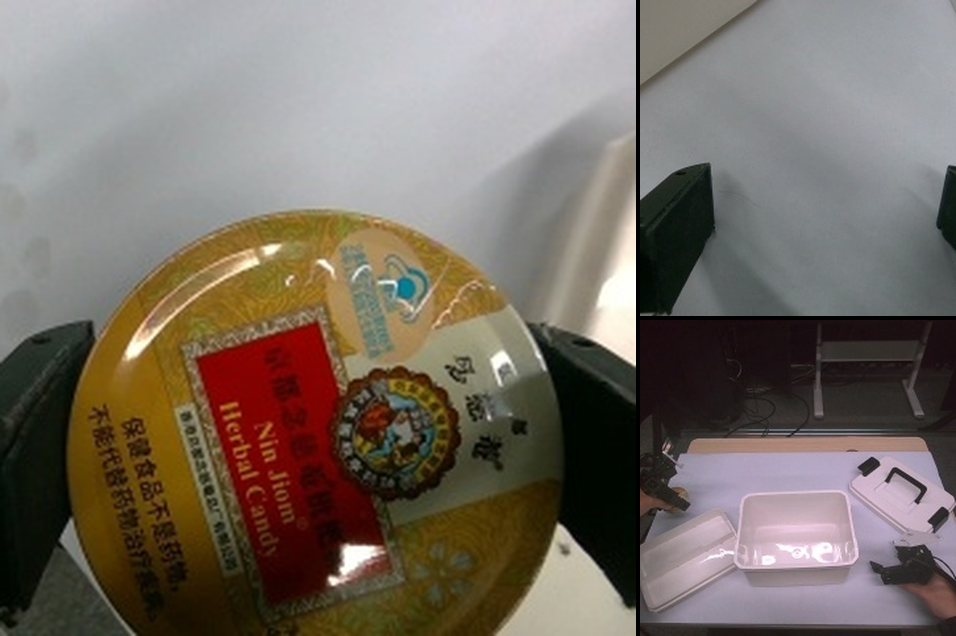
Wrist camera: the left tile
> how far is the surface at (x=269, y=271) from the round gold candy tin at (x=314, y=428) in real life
roughly 22 mm
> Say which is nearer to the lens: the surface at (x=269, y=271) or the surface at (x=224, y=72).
the surface at (x=269, y=271)
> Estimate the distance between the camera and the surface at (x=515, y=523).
roughly 82 mm
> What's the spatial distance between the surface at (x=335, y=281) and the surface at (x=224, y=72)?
roughly 107 mm
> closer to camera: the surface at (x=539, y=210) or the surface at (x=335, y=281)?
the surface at (x=335, y=281)
